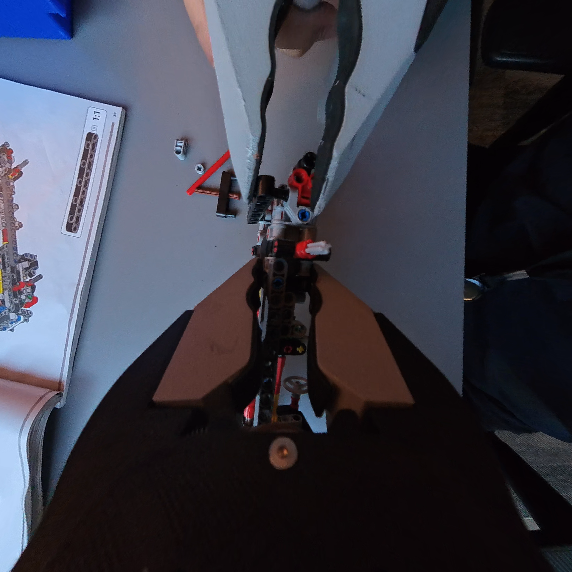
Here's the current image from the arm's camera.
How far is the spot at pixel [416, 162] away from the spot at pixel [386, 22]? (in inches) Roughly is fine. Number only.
6

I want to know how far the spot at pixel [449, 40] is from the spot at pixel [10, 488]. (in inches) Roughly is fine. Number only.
21

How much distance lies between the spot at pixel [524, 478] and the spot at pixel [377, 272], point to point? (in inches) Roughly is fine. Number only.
16

